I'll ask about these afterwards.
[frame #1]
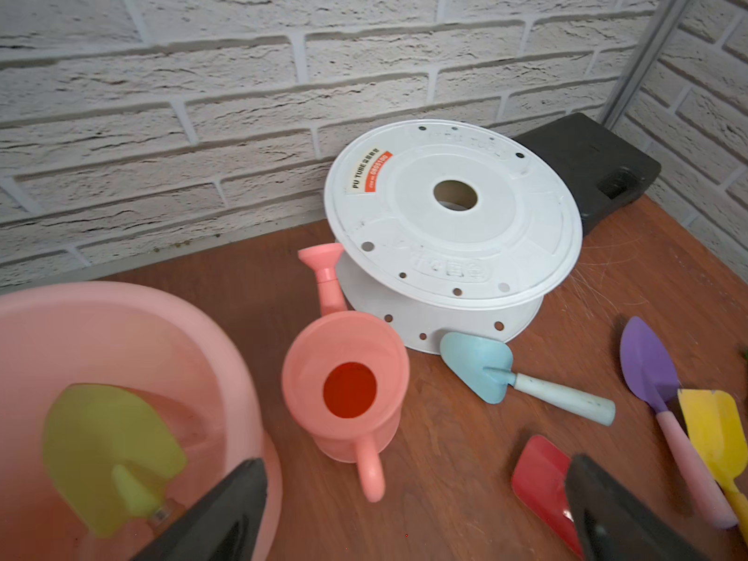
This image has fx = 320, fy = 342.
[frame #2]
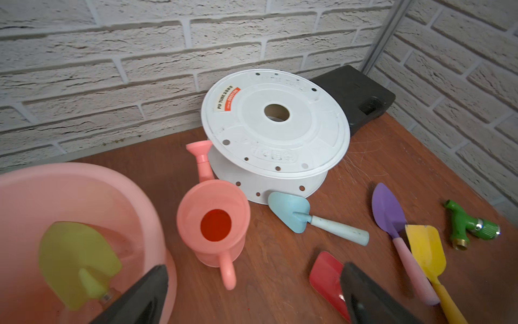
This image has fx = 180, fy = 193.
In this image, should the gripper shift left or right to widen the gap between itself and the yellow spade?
right
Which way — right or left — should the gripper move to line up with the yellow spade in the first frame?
left
